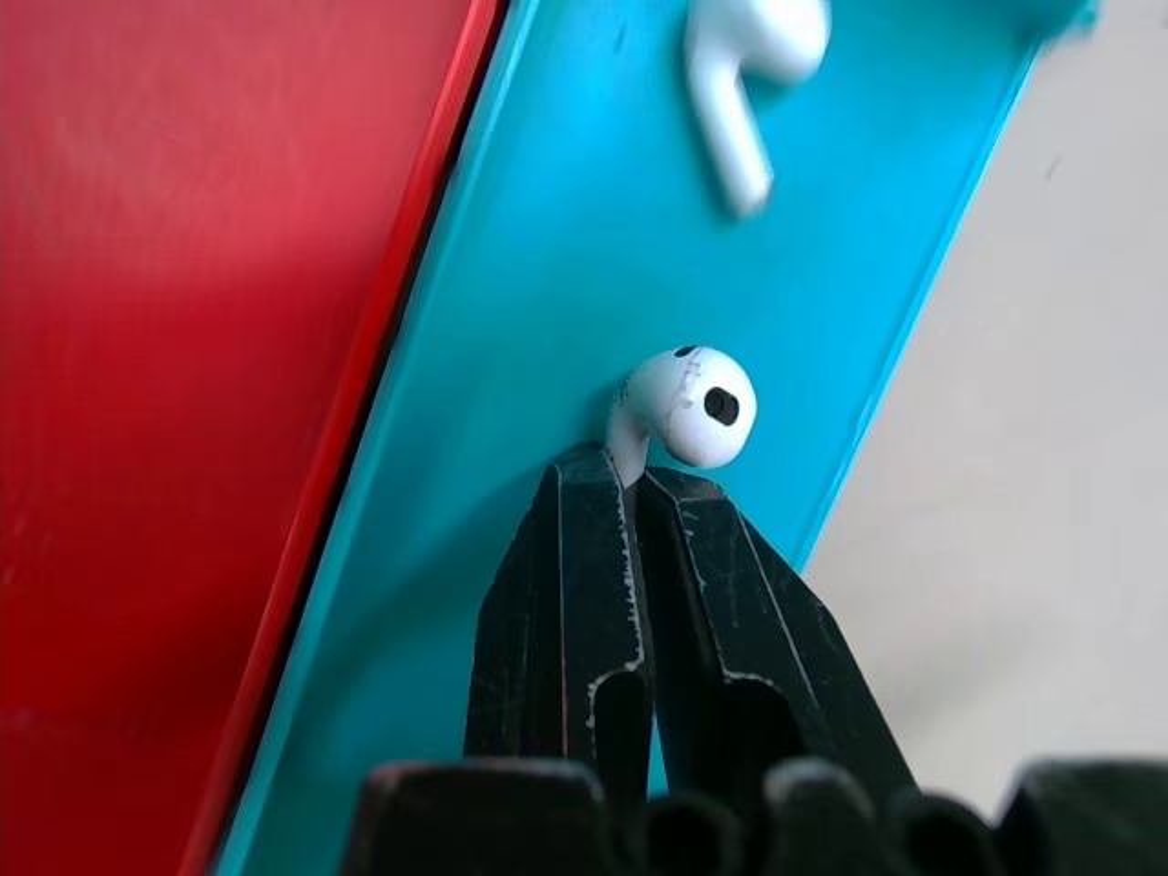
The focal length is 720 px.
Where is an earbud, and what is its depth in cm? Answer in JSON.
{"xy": [687, 400], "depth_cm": 8.3}
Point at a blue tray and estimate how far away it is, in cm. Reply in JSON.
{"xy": [586, 254], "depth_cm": 9.7}
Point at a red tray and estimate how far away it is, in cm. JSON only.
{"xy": [216, 163], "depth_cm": 8.5}
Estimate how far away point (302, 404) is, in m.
0.092
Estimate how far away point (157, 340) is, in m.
0.088
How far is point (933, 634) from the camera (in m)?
0.127
